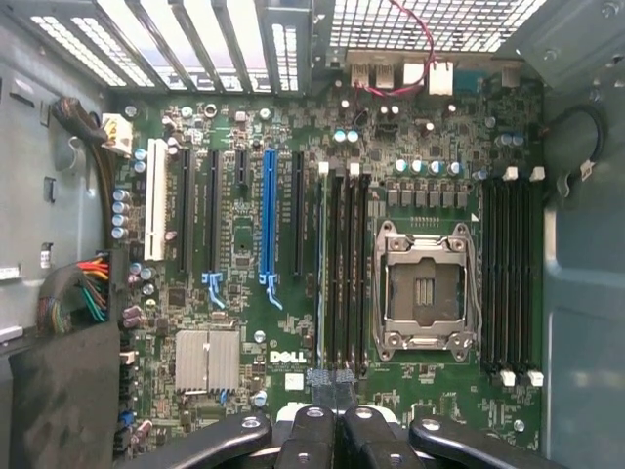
Taking depth into account, point (616, 191) and point (314, 314) are 20.8 centimetres apart.
Comparing point (63, 255) and point (314, 314), the smaller distance from the camera belongs to point (63, 255).
Looking through the camera, point (556, 53) is about 22.4 centimetres away.
The estimated distance from point (556, 53) to point (519, 326) is 18.7 centimetres.
A straight line from point (79, 349) to point (63, 255) would be 6.3 centimetres long.
Out of point (519, 326) and point (79, 349), the one further from the camera is point (519, 326).
Point (616, 191) appears at a camera distance of 22.9 centimetres.
